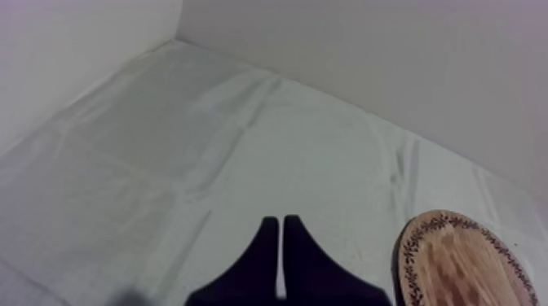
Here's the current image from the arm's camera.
(1) For the point at [168, 287] and the point at [94, 115], which is farther from the camera? Reply in plain English.
Solution: For the point at [168, 287] versus the point at [94, 115], the deeper object is the point at [94, 115].
(2) The point at [91, 197] nearer to the lens than the point at [185, 27]? (yes/no)
Solution: Yes
(3) Distance from the point at [508, 94] to the point at [168, 287], in centimetres? Reply in plain English.
Solution: distance from the point at [168, 287] to the point at [508, 94] is roughly 67 cm
(4) What's farther from the viewpoint: the point at [421, 272] or the point at [450, 23]? Reply in plain English.
Solution: As for the point at [421, 272] and the point at [450, 23], the farther away is the point at [450, 23].
(5) What distance is there between the point at [450, 23] and the point at [421, 272], in centimetres? Reply in plain English.
Solution: Measured point to point, the point at [450, 23] and the point at [421, 272] are 45 cm apart.
